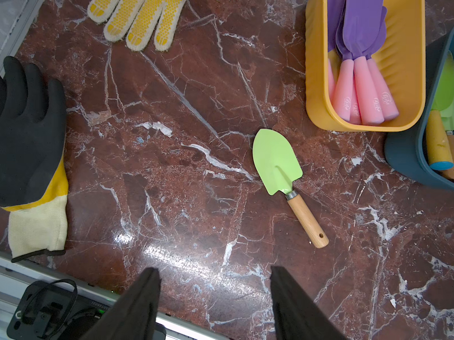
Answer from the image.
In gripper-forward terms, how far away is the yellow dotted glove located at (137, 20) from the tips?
285 mm more.

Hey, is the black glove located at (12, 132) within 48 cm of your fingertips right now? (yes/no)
yes

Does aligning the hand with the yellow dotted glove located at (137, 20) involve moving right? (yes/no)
no

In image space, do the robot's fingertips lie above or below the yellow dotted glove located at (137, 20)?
In the photo, the robot's fingertips are below the yellow dotted glove located at (137, 20).

